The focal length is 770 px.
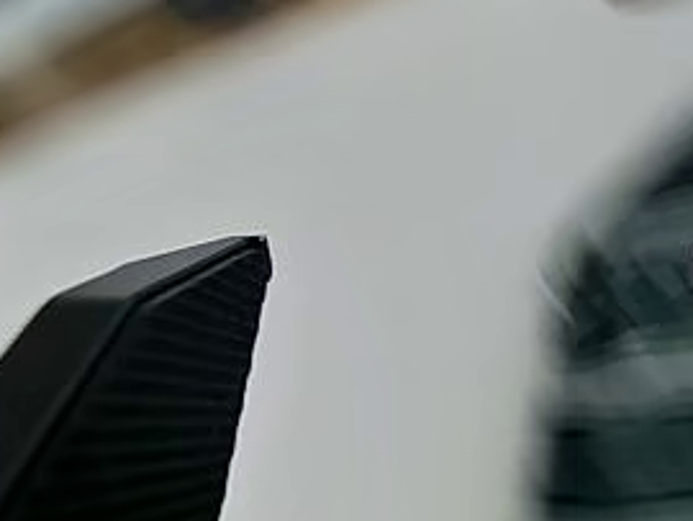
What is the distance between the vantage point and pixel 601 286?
197 millimetres

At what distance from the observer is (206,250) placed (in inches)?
3.74

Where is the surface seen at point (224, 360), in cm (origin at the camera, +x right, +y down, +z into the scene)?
(-1.3, 1.1, 9.2)

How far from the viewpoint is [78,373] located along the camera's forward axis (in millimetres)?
68

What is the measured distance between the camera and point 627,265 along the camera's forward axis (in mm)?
199

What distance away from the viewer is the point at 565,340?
0.189 meters

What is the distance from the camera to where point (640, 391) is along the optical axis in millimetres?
170

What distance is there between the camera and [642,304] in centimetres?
18.8

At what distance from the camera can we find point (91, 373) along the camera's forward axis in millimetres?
68

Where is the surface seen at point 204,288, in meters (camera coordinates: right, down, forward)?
(-0.015, 0.003, 0.087)

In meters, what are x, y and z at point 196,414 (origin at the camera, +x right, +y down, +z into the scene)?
(-0.015, 0.016, 0.085)

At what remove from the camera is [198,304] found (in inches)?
3.39
